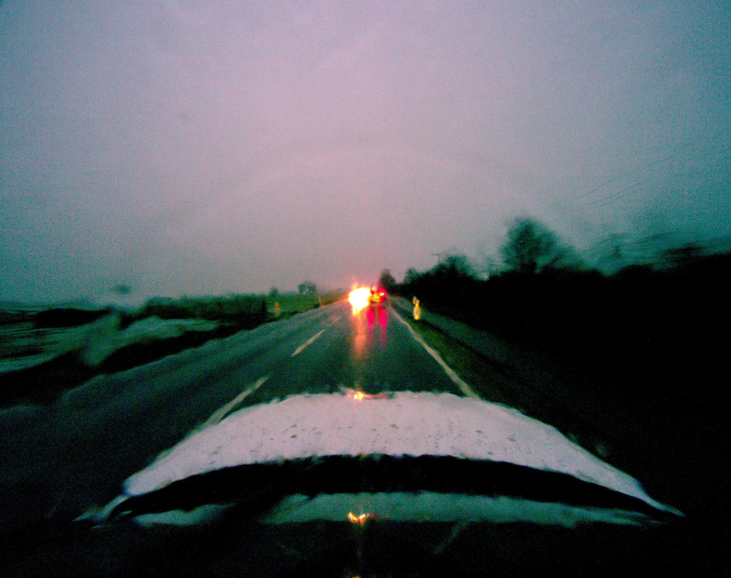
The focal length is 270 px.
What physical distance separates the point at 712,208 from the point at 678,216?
1.13m

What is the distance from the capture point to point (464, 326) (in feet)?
39.9

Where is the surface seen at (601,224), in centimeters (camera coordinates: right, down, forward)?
(663, -178, 784)

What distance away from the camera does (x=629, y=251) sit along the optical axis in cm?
585

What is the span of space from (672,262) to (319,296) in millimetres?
28987

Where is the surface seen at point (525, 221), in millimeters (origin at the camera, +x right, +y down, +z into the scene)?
(9664, -4061, 17053)

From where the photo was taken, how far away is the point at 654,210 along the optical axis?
5.55 m

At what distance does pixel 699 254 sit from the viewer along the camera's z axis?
5252mm

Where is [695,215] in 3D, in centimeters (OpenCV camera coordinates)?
(641, -140, 539)

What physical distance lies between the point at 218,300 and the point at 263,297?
7517 mm

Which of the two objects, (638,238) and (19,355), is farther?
(19,355)

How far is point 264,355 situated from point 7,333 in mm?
32228

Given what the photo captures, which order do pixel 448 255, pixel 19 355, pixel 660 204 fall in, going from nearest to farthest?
pixel 660 204 → pixel 19 355 → pixel 448 255

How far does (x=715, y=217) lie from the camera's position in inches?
204

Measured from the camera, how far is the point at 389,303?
24.4 m

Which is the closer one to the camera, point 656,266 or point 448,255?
point 656,266

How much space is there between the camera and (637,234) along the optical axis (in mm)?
5915

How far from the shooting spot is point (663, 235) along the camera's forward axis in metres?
5.69

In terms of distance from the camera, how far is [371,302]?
24.4m

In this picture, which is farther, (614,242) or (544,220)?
(544,220)

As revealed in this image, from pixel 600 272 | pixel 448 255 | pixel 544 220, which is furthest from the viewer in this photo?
pixel 448 255

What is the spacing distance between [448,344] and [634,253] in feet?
15.4

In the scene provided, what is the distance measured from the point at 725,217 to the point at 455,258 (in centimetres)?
3020
